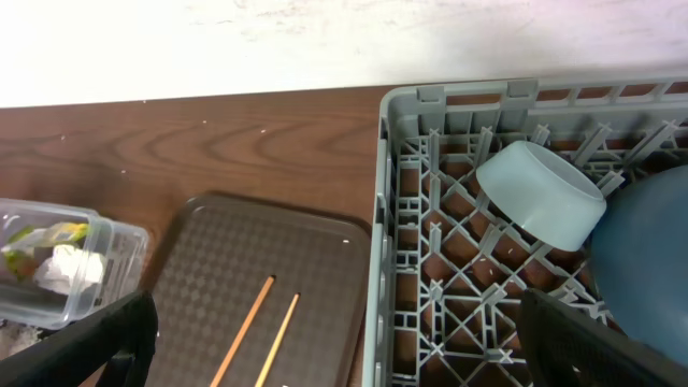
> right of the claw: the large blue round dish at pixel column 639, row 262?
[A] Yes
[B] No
A
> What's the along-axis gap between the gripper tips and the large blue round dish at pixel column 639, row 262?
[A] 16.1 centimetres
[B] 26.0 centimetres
A
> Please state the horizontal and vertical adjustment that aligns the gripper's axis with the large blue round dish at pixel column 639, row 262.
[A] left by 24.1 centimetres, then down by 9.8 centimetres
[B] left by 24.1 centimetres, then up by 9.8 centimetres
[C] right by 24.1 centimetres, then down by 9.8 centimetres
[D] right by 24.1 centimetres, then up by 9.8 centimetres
C
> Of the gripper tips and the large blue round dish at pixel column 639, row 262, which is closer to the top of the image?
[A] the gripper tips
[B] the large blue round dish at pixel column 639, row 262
B
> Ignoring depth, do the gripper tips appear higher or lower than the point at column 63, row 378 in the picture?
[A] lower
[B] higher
B
